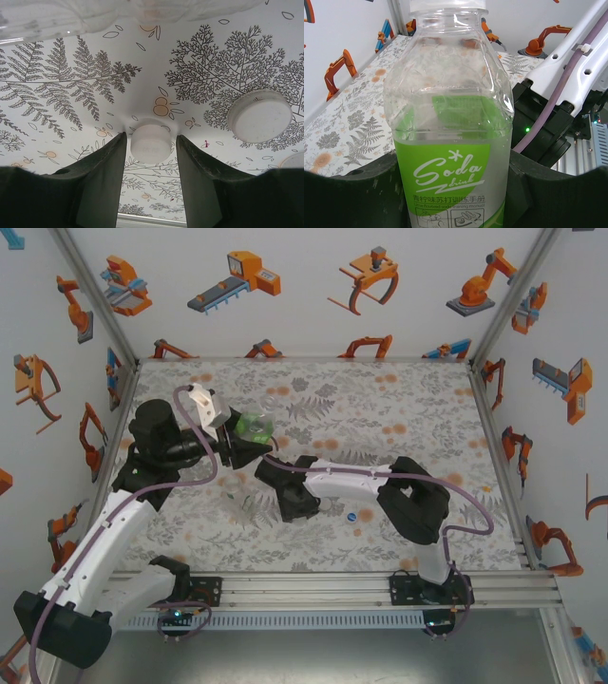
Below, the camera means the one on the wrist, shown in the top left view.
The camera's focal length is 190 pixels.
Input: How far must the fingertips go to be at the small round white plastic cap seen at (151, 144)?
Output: 1.1 cm
